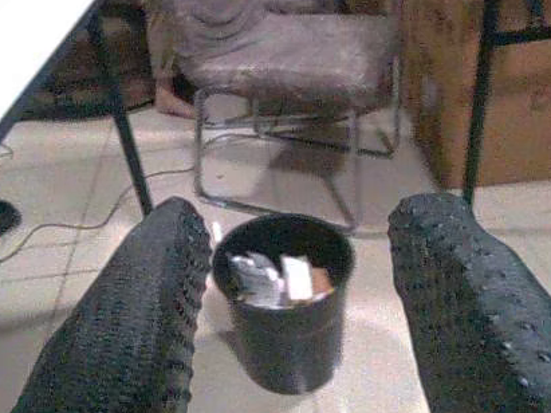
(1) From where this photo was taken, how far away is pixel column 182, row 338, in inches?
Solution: 2.9 inches
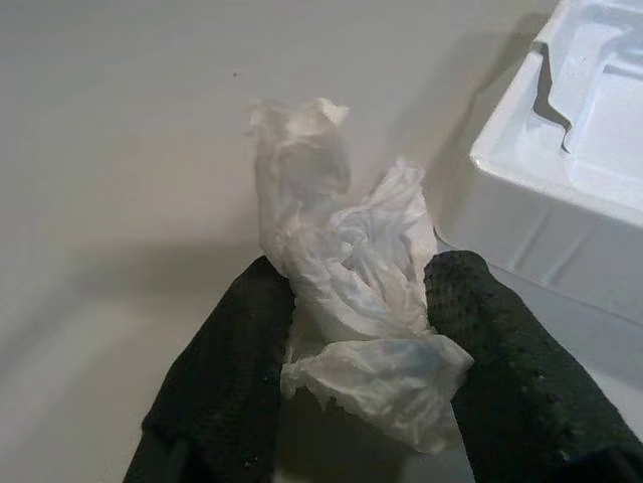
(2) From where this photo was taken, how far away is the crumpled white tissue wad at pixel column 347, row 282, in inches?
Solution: 3.1 inches
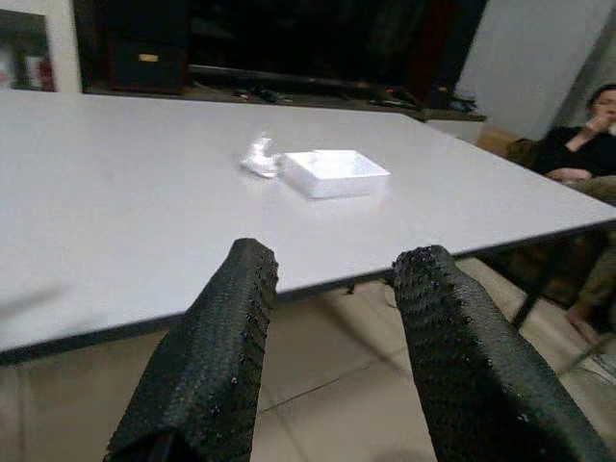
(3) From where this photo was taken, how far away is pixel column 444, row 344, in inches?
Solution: 2.8 inches
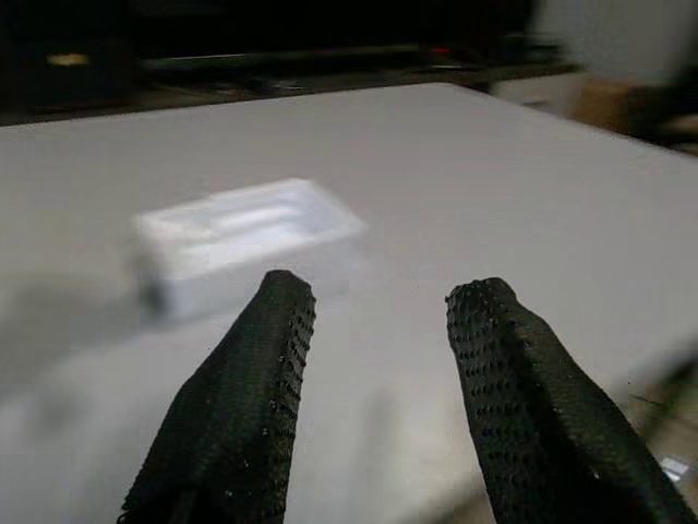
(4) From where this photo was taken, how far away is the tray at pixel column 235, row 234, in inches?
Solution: 13.1 inches
